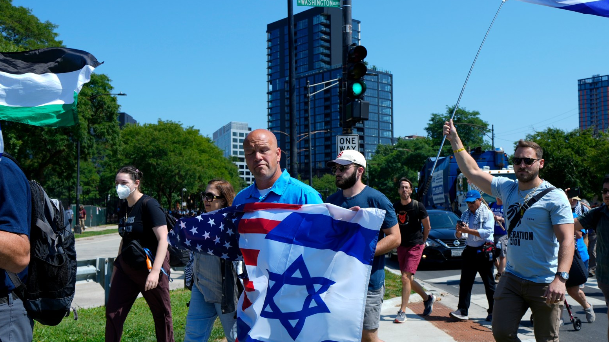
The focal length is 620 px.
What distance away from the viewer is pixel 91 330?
23.8ft

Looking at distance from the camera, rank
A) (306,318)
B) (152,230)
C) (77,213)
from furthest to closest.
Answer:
(77,213) → (152,230) → (306,318)

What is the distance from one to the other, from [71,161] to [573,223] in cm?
4287

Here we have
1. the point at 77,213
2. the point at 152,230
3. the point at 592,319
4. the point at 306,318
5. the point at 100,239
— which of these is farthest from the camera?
the point at 77,213

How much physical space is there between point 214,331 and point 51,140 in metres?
33.2

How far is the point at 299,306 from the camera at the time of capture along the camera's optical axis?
10.7 ft

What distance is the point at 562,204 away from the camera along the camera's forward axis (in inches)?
185

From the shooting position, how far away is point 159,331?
580 centimetres

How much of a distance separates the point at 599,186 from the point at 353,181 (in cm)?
4682

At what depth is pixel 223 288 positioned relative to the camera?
4.65 m

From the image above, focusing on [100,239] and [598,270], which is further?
[100,239]

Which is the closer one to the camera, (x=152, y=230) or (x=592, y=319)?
(x=152, y=230)

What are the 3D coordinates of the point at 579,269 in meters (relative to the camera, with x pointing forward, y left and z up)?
(6.63, -2.90, -1.05)

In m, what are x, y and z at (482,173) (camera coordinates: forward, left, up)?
(5.09, -1.44, -0.03)

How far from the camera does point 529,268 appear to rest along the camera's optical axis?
468cm

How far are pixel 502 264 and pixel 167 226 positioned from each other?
754cm

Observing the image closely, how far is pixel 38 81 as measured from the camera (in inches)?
261

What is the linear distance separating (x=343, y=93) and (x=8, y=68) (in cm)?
542

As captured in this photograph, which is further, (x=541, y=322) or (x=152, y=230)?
(x=152, y=230)

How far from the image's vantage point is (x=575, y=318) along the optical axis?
8.37 metres

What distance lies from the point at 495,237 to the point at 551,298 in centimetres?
688

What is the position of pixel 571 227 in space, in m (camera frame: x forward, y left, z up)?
(4.64, -1.96, -0.42)

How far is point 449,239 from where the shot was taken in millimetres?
15941
